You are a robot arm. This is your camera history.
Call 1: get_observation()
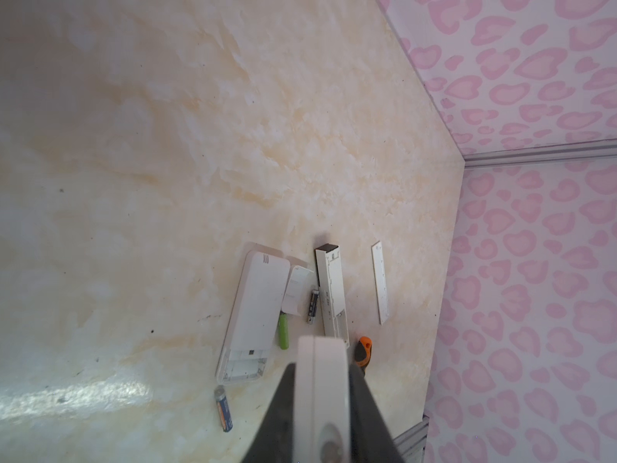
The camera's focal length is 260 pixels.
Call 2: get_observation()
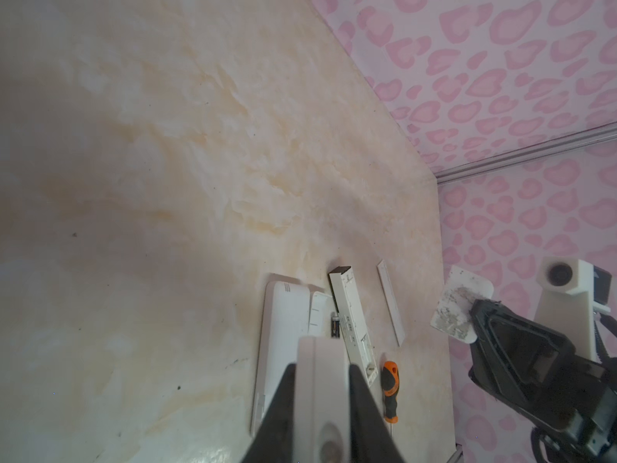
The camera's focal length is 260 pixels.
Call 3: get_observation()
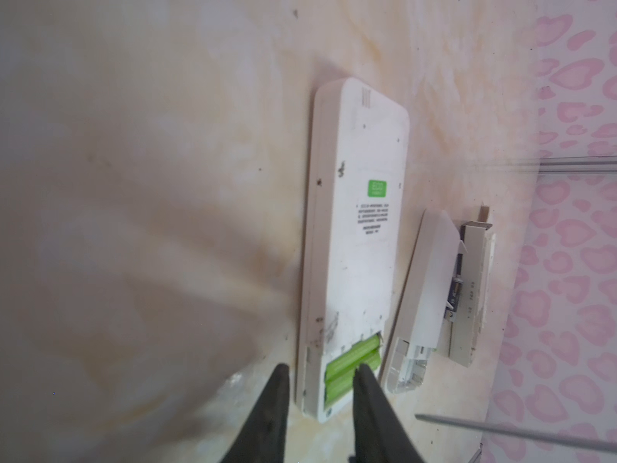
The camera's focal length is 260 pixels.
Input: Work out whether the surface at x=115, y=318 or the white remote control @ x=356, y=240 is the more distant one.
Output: the white remote control @ x=356, y=240
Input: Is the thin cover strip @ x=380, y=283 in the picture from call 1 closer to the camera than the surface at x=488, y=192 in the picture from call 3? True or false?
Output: false
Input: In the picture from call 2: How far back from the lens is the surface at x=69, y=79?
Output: approximately 17 cm
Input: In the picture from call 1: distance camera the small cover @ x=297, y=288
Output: approximately 33 cm
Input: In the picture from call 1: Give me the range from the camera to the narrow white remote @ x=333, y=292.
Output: approximately 35 cm
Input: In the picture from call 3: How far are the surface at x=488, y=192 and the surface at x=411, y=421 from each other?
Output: approximately 27 cm
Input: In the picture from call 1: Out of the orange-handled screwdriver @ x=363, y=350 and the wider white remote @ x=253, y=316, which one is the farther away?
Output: the orange-handled screwdriver
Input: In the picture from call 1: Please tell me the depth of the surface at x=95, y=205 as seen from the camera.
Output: approximately 19 cm
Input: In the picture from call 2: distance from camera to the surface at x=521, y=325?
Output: approximately 20 cm
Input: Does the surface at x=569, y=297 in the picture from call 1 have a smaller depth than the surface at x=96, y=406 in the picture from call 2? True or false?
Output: false
